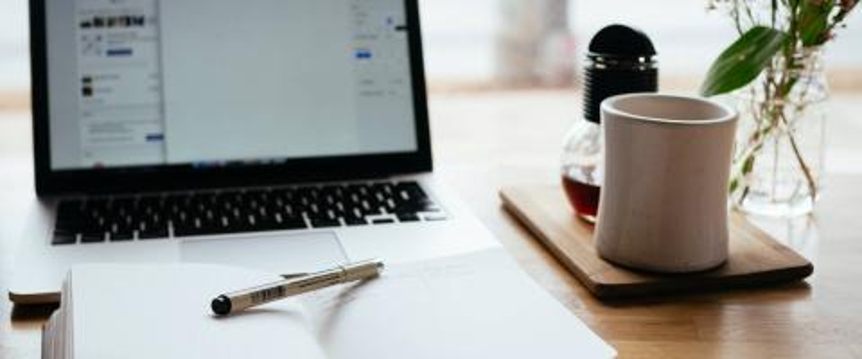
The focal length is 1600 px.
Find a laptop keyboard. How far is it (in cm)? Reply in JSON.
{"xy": [243, 210], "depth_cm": 115.1}
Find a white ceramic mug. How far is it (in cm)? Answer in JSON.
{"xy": [665, 182], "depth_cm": 100.5}
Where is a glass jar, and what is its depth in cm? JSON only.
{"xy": [582, 167], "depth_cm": 113.6}
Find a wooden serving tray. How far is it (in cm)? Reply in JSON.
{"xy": [629, 282], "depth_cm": 101.8}
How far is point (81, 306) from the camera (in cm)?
90.1
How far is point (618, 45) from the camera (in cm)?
108.2
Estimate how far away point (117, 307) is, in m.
0.905
